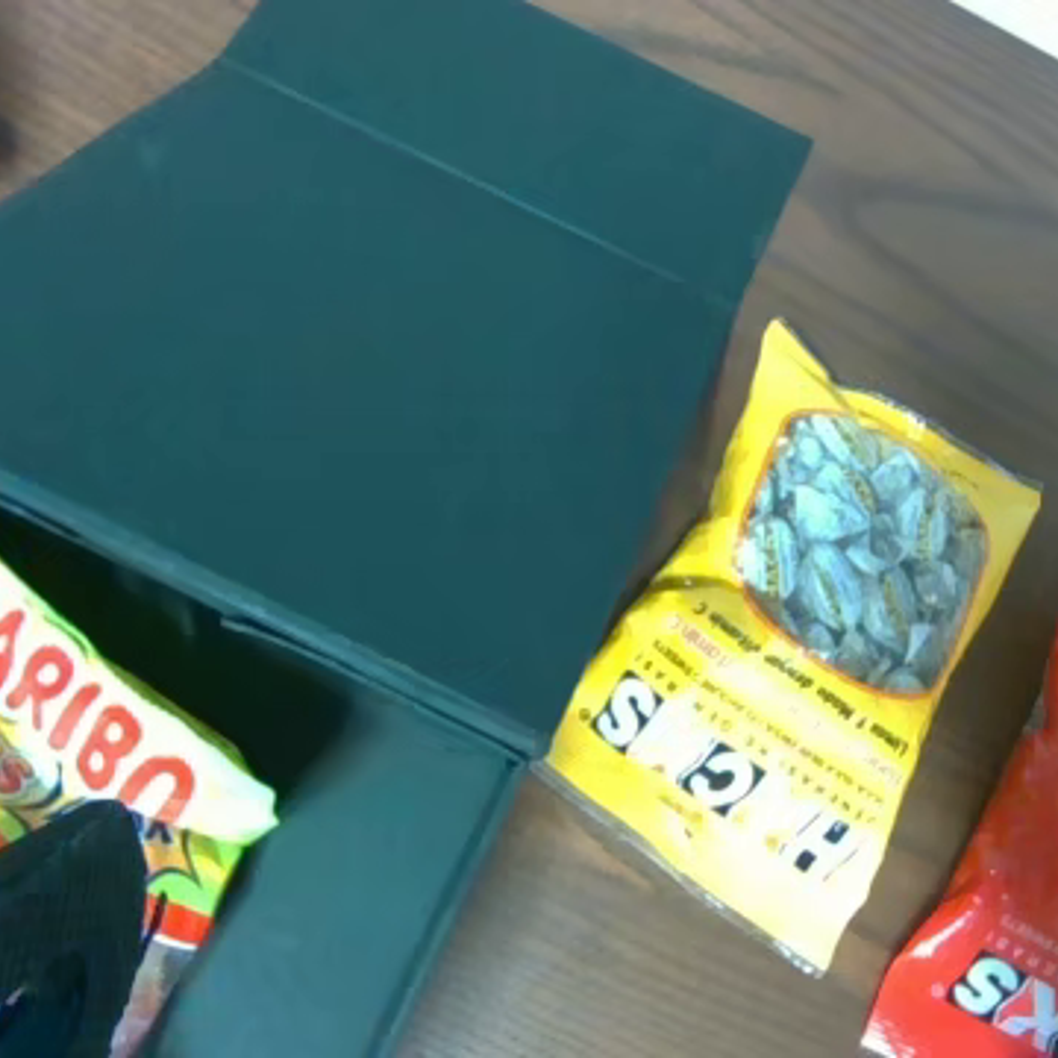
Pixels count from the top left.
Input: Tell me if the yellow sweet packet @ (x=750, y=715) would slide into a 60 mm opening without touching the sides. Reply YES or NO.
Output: NO
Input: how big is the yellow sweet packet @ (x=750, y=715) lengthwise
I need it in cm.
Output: about 16.3 cm
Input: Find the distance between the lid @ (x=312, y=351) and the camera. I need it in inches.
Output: about 10.4 in
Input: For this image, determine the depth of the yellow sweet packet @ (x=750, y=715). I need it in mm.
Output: about 275 mm
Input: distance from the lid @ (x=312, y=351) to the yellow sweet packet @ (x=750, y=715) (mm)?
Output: about 161 mm
